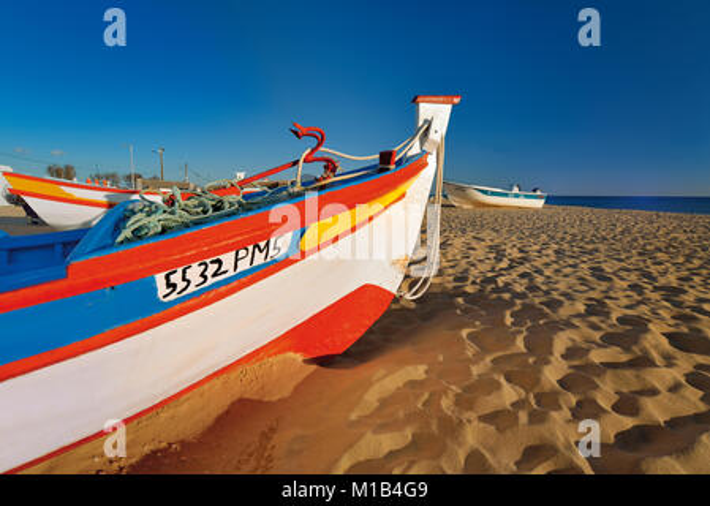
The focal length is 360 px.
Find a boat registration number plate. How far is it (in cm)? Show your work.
Position in the image: (219, 268)
Opposite edges: (158, 290), (290, 242)
Span in pixels = √((290 - 158)² + (290 - 242)²) = 140 px
Physical span ≈ 63.6 cm
Depth = focal length · physical span / span in pixels = 360 · 63.6 / 140 = 163.5 cm
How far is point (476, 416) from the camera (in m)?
1.658
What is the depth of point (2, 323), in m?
1.331
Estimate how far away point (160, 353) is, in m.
1.587
